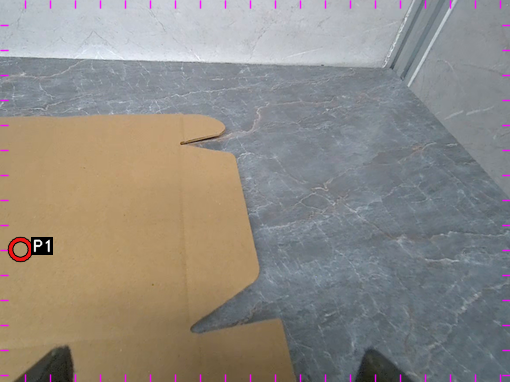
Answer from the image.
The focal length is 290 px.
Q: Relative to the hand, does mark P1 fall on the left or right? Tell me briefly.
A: Left, as far as I can tell.
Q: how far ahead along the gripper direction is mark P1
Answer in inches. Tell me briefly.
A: 3.9 in.
